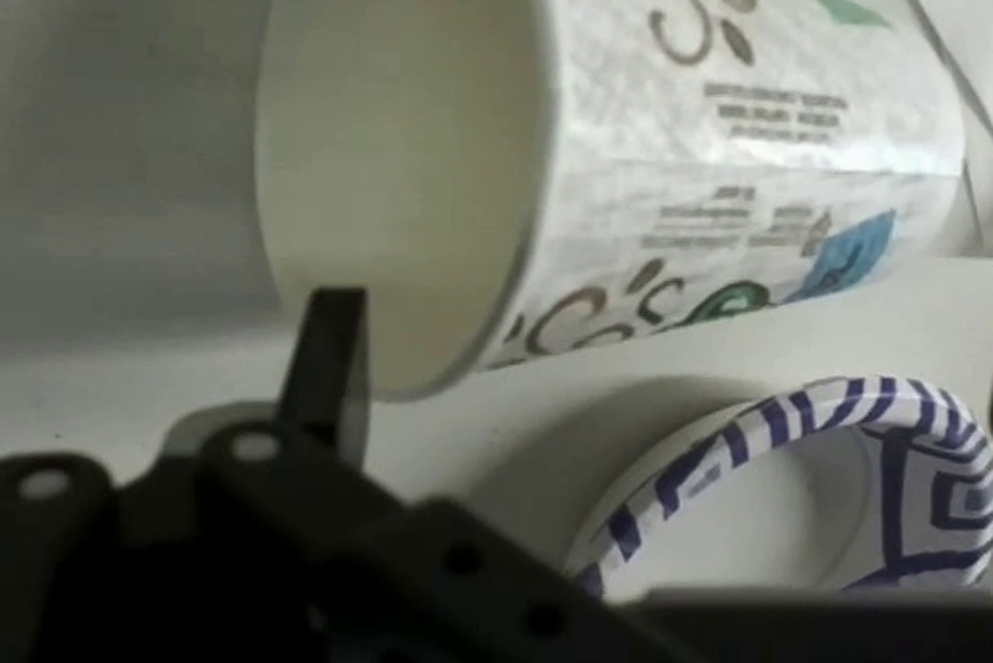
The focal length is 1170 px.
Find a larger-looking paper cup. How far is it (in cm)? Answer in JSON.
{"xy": [610, 142], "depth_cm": 15.3}
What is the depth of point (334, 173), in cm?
19.4
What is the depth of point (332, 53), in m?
0.191
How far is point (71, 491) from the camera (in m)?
0.105
